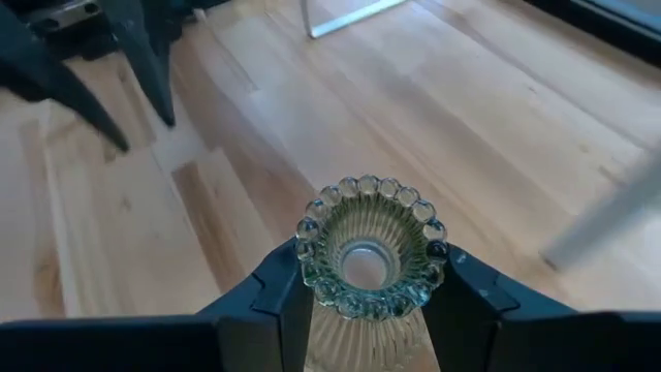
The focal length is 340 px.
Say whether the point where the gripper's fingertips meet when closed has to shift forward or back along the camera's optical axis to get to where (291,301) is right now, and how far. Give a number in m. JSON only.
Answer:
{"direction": "back", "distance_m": 0.042}

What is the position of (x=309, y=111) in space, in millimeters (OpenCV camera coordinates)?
(-24, -66, 293)

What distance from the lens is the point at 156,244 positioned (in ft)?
0.754

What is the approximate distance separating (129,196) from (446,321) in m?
0.256

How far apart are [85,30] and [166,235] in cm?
13.1

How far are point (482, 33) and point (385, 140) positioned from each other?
0.581 ft

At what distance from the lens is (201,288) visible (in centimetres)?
21.1

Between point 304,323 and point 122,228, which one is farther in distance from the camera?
point 122,228

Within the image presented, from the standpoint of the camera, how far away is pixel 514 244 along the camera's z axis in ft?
0.703

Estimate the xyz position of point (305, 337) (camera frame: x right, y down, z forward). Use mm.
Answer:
(-8, 38, 84)

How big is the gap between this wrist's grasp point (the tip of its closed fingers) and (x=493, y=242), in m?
0.141

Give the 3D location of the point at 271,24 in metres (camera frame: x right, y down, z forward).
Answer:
(-0.074, -0.182, 0.375)

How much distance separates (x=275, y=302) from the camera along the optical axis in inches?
2.43

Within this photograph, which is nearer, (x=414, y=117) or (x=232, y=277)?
(x=232, y=277)

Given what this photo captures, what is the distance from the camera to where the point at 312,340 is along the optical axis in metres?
0.190

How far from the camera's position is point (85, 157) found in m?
0.279

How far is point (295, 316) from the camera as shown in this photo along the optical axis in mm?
73

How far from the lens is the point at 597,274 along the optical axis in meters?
0.201

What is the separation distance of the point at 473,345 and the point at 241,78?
0.317m

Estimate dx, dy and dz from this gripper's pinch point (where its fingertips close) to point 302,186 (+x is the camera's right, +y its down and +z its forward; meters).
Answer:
(-0.037, -0.018, 0.140)

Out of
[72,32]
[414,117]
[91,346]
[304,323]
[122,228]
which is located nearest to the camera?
[91,346]

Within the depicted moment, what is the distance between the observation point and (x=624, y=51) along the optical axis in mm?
312

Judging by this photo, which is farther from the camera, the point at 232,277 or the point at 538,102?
the point at 538,102

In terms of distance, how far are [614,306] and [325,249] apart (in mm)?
201

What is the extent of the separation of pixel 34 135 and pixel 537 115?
439mm

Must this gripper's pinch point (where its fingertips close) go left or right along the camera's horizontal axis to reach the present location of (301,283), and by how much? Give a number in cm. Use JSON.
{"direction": "left", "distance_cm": 1.9}

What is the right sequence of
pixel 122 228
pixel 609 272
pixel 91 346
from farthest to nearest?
pixel 122 228 > pixel 609 272 > pixel 91 346
